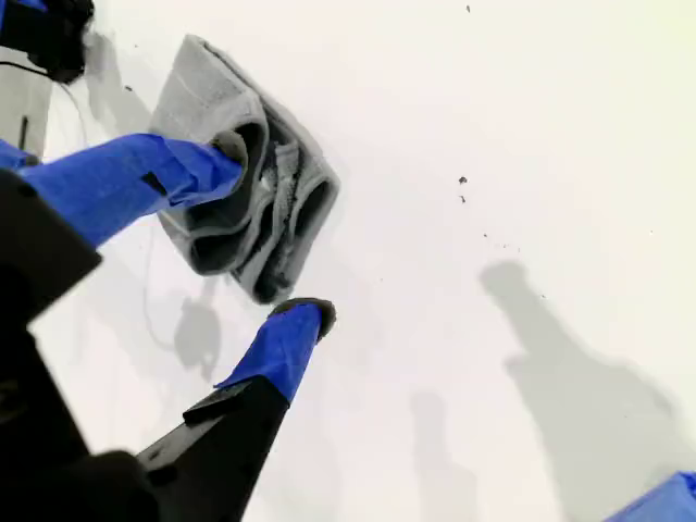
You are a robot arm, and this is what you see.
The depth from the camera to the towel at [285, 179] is 29 cm.
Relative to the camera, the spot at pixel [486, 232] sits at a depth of 22 cm.
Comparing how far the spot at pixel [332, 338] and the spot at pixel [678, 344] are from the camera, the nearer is the spot at pixel [678, 344].
